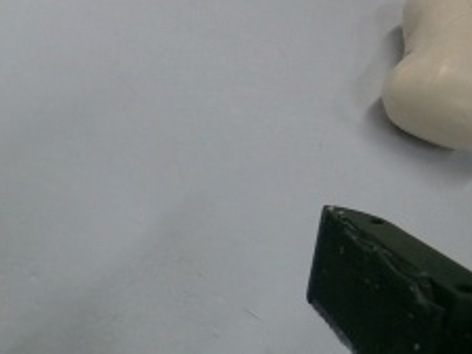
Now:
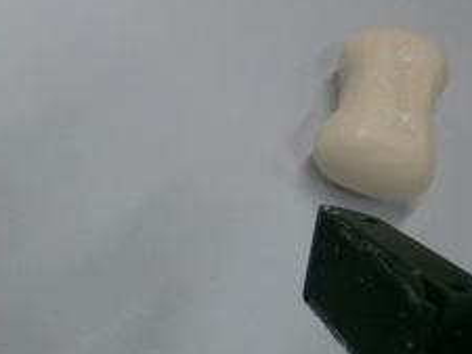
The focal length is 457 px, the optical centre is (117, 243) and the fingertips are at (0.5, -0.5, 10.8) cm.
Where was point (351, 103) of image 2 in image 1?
[426, 46]
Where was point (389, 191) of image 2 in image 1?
[465, 139]
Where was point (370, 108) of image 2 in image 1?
[450, 48]
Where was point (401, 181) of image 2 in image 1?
out of view
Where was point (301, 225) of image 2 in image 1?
[361, 177]
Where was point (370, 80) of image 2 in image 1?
[447, 23]
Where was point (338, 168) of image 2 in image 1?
[410, 114]
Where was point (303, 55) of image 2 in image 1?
[360, 12]
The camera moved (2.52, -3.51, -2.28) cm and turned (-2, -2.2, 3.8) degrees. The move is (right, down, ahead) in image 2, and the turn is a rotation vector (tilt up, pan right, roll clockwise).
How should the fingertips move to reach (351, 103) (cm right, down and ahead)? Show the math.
In image 1: (426, 46)
Lens distortion: small
Without the rotation = (426, 46) rotated by (2, 2.2, -3.8) degrees = (443, -1)
Parallax in y = -1 - 103 = -104 px
Pixels from centre = -1 - 243 = -244 px
Depth = (focal length * move down - pixels from centre * move ahead) / parallax = (457 * (-3.51) - (-244) * (-2.28)) / (-104) = (-1604.07 - 556.32) / (-104) = -2160.39 / (-104) = 20.8 cm
Right of the camera = (x - centre x) * depth / focal length = (351 - 117) * 20.8 / 457 = 10.7 cm
Down from the camera = (y - centre y) * depth / focal length = (103 - 243) * 20.8 / 457 = -6.4 cm
From the fingertips = (right, down, depth) - fingertips = (10.7, -6.4, 20.8) - (0.5, -0.5, 10.8) = (10.2, -5.9, 10.0) cm
Between the fingers? no
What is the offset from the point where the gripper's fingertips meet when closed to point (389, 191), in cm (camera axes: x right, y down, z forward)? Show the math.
In image 1: (465, 139)
Lens distortion: small
Without the rotation = (465, 139) rotated by (2, 2.2, -3.8) degrees = (489, 94)
Parallax in x = 489 - 389 = 100 px
Pixels from centre = 489 - 117 = 372 px
Depth = (focal length * move right - pixels from centre * move ahead) / parallax = (457 * 2.52 - 372 * (-2.28)) / 100 = (1151.64 - (-848.16)) / 100 = 1999.8 / 100 = 20.0 cm
Right of the camera = (x - centre x) * depth / focal length = (389 - 117) * 20.0 / 457 = 11.9 cm
Down from the camera = (y - centre y) * depth / focal length = (191 - 243) * 20.0 / 457 = -2.3 cm
From the fingertips = (right, down, depth) - fingertips = (11.9, -2.3, 20.0) - (0.5, -0.5, 10.8) = (11.4, -1.8, 9.2) cm
Between the fingers? no
